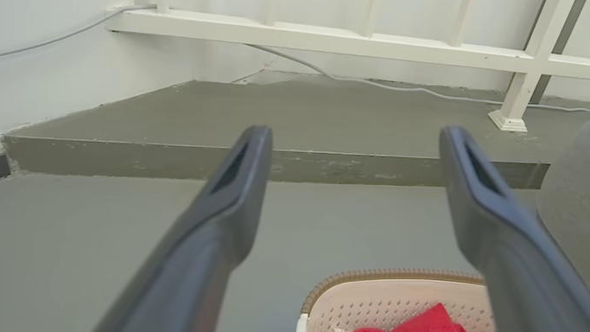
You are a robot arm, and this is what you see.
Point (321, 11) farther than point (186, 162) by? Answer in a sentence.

It's 21.9 centimeters deeper.

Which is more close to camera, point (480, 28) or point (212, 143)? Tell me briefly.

Going with point (212, 143).

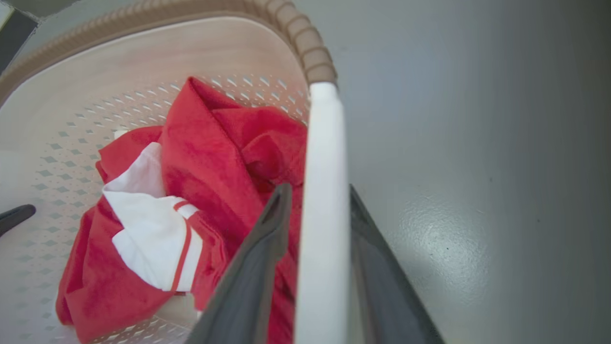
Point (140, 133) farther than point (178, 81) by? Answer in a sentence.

It's 3.9 centimeters deeper.

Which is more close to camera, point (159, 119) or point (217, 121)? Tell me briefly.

Going with point (217, 121).

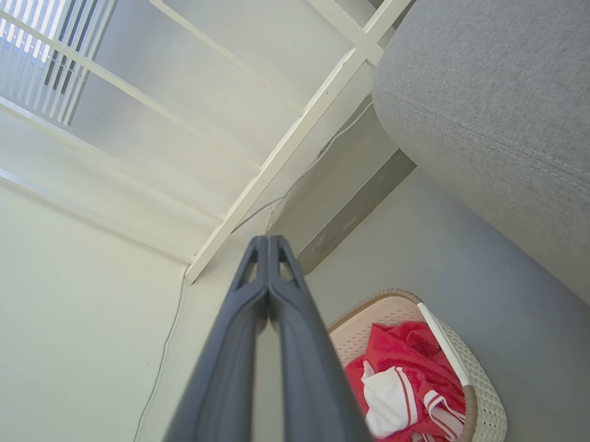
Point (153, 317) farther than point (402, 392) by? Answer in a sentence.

It's 49.1 centimeters deeper.

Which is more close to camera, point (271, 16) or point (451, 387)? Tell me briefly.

Going with point (451, 387).

